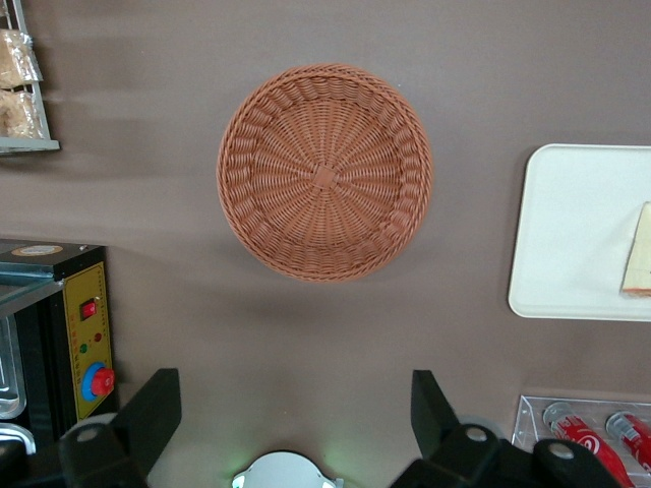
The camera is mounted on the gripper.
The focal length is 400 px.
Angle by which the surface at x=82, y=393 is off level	84 deg
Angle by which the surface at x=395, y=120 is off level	60 deg
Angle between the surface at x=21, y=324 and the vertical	88 deg
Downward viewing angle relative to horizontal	77 deg
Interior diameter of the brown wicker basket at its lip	27 cm
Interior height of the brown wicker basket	5 cm
